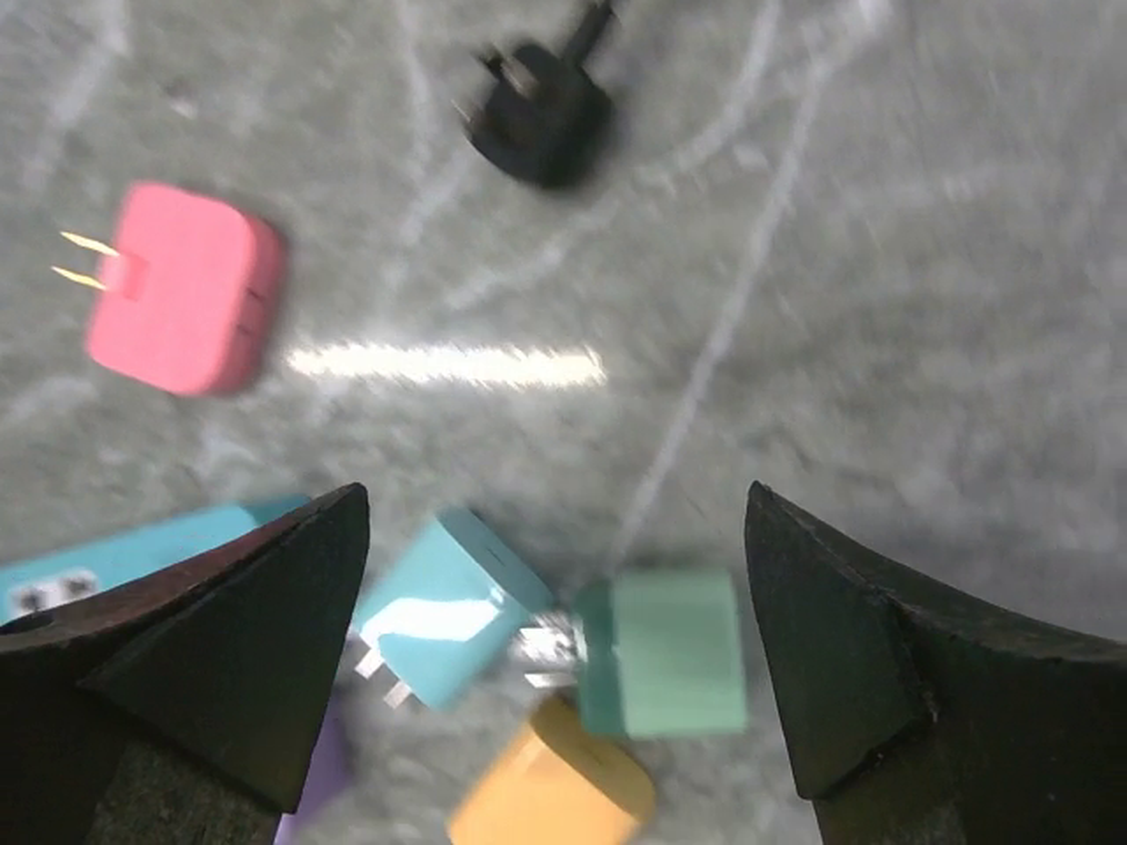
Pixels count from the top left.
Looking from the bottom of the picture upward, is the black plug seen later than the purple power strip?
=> Yes.
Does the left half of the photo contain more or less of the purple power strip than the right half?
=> More.
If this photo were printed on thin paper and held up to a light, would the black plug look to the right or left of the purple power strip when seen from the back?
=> Left.
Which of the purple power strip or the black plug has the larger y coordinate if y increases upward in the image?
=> The black plug.
